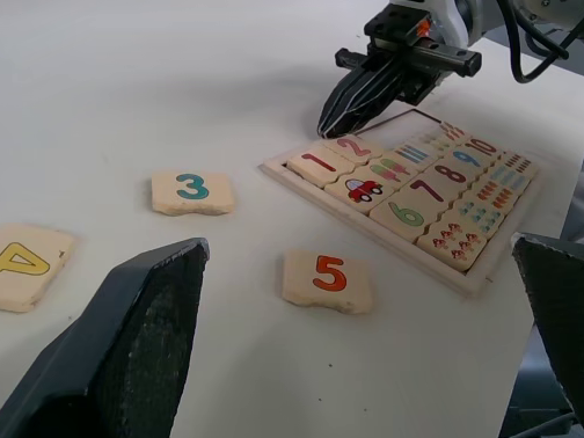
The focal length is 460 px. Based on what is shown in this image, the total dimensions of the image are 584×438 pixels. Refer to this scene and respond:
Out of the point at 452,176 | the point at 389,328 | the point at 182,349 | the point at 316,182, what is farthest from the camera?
the point at 452,176

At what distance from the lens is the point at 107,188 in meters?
0.207

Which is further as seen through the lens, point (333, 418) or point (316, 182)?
point (316, 182)

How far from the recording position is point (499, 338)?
0.187m

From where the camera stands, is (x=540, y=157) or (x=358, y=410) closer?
(x=358, y=410)

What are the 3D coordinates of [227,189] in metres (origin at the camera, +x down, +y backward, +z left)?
(-0.014, -0.223, 0.031)

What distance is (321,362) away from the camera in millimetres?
158

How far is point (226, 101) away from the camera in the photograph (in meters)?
0.310

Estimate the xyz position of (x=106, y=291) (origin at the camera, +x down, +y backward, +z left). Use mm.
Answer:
(11, -71, 28)

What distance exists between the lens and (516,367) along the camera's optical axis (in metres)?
0.177

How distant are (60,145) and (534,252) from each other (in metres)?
0.213

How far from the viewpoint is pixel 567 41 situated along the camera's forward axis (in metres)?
0.308

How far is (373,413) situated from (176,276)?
94 millimetres

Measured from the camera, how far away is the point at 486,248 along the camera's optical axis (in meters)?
0.233

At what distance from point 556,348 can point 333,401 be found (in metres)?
0.081

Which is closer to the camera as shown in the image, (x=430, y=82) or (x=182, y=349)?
(x=182, y=349)

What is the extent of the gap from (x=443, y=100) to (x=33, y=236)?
372mm

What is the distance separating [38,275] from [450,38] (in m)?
0.266

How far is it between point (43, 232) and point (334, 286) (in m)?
0.111

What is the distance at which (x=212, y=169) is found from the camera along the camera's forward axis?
23.9cm

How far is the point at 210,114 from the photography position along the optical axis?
289 millimetres

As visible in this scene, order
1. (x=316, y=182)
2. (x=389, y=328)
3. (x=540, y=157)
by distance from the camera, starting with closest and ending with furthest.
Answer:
1. (x=389, y=328)
2. (x=316, y=182)
3. (x=540, y=157)

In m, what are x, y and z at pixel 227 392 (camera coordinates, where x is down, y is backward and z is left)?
(0.053, -0.141, 0.019)
